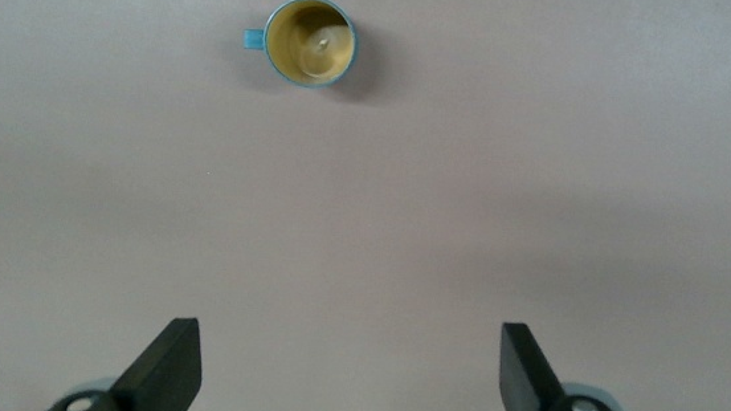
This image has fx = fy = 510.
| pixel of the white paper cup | Not in frame |
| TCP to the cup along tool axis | 41 cm |
